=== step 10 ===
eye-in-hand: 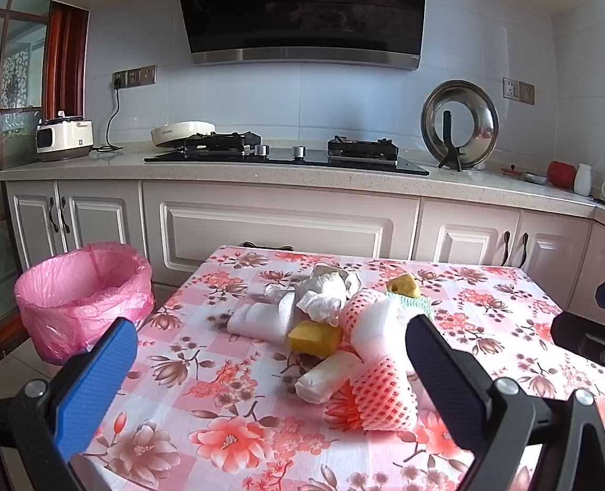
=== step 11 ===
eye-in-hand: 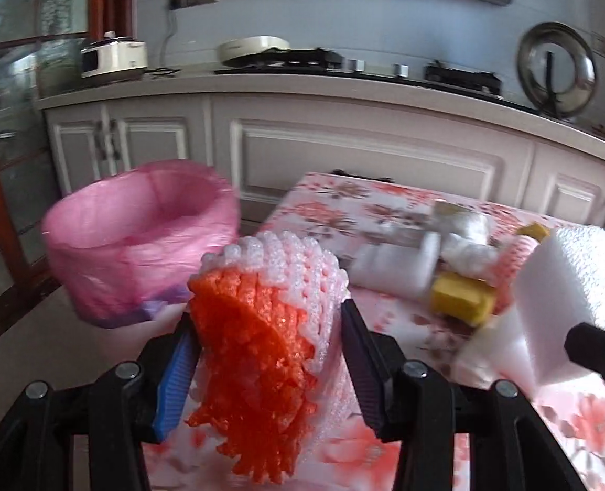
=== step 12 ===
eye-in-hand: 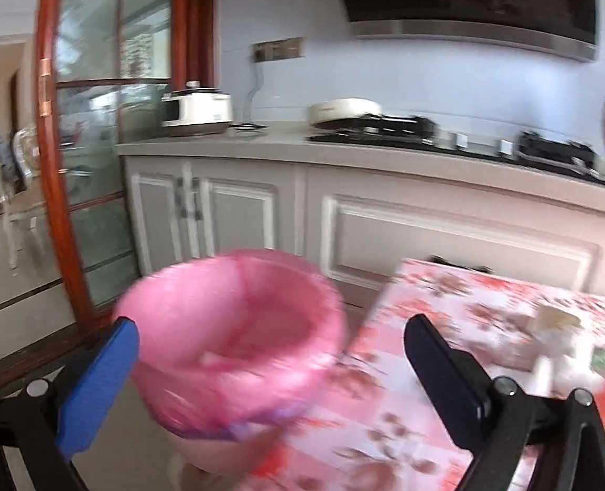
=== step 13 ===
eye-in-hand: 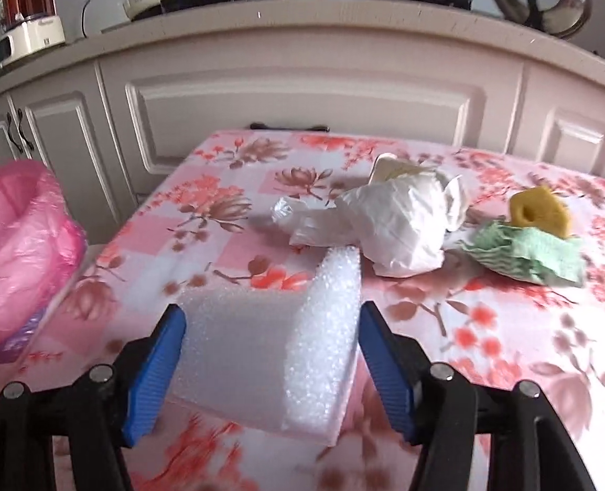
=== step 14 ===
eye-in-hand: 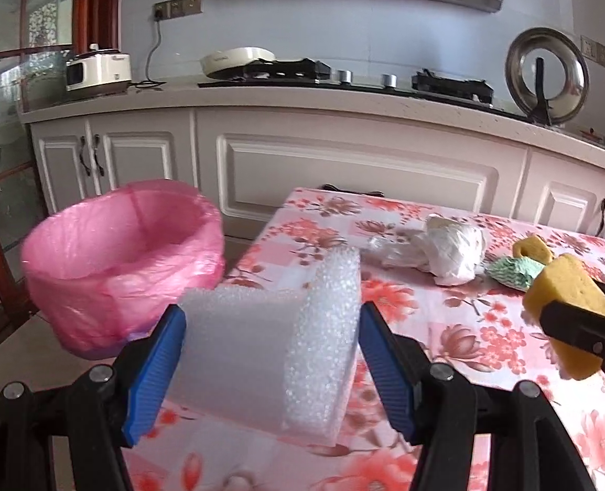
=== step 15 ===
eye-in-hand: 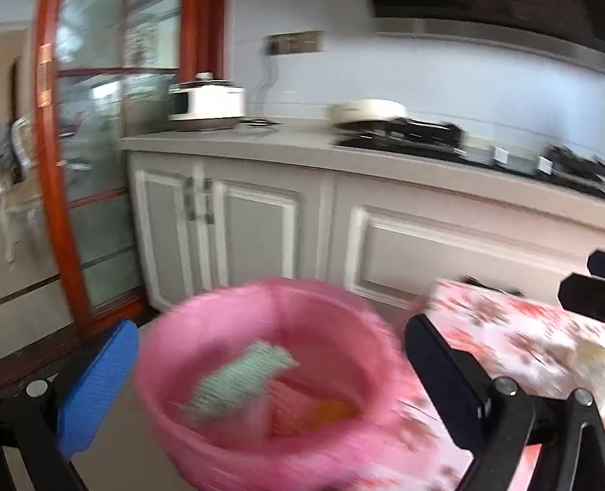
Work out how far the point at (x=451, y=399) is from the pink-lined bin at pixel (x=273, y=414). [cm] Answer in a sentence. The real-world distance between the point at (x=451, y=399) and the pink-lined bin at pixel (x=273, y=414) is approximately 27 cm.
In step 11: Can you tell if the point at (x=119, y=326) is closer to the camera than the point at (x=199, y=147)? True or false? True.
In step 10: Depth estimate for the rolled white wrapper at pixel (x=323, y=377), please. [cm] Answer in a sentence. Looking through the camera, the rolled white wrapper at pixel (x=323, y=377) is about 36 cm away.
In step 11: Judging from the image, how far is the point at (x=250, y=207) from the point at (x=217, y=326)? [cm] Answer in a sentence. The real-world distance between the point at (x=250, y=207) and the point at (x=217, y=326) is approximately 73 cm.
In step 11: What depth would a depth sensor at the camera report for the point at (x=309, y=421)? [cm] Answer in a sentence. The estimated depth of the point at (x=309, y=421) from the camera is 10 cm.
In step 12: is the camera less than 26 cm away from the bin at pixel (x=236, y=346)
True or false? False.
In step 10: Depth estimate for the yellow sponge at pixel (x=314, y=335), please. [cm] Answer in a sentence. Seen from the camera, the yellow sponge at pixel (x=314, y=335) lies at a depth of 43 cm.
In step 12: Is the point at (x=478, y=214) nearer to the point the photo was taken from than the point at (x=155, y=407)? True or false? False.
